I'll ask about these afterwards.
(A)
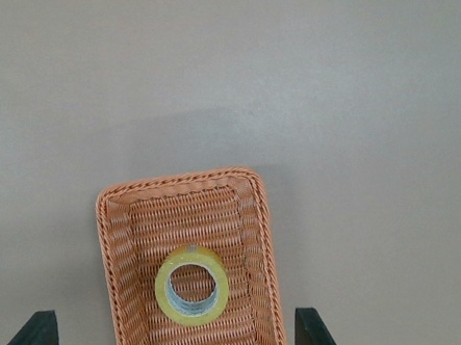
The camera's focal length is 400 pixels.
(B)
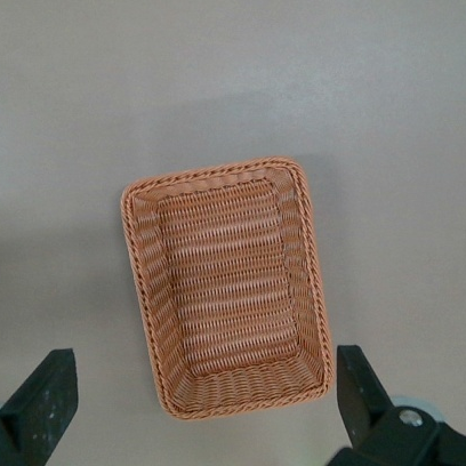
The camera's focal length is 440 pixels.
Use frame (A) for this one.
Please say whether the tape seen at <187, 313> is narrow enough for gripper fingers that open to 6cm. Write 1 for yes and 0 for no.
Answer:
0
